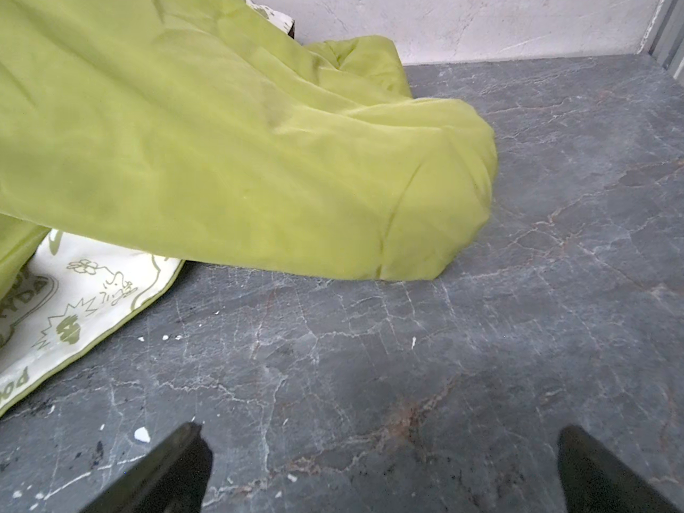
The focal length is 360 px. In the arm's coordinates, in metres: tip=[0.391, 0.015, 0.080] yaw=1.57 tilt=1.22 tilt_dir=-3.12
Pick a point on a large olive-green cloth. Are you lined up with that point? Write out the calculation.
Large olive-green cloth: pixel (170, 137)
Spot straight below the gripper: (386, 493)
Offset right in the image ≈ -0.107 m
Offset up in the image ≈ 0.134 m
Image right, in the arm's axes = (cos(yaw), sin(yaw)) = (cos(1.57), sin(1.57)) = (0.001, 1.000)
Image up, in the arm's axes = (-sin(yaw), cos(yaw)) = (-1.000, 0.001)
Move = offset right * image right + offset up * image up = -0.107 * (0.001, 1.000) + 0.134 * (-1.000, 0.001) = (-0.134, -0.107) m
New position = tip + move = (0.391, 0.015) + (-0.134, -0.107) = (0.257, -0.092) m
Distance to move = sqrt((-0.134)^2 + (-0.107)^2) = 0.171 m
Lined up (within 0.02 m)? 0.171 >= 0.02, so no
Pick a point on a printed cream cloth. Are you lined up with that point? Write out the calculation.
Printed cream cloth: pixel (58, 314)
Spot straight below the gripper: (386, 493)
Offset right in the image ≈ -0.186 m
Offset up in the image ≈ 0.082 m
Image right, in the arm's axes = (cos(yaw), sin(yaw)) = (cos(1.57), sin(1.57)) = (0.001, 1.000)
Image up, in the arm's axes = (-sin(yaw), cos(yaw)) = (-1.000, 0.001)
Move = offset right * image right + offset up * image up = -0.186 * (0.001, 1.000) + 0.082 * (-1.000, 0.001) = (-0.082, -0.186) m
New position = tip + move = (0.391, 0.015) + (-0.082, -0.186) = (0.309, -0.171) m
Distance to move = sqrt((-0.082)^2 + (-0.186)^2) = 0.203 m
Lined up (within 0.02 m)? 0.203 >= 0.02, so no
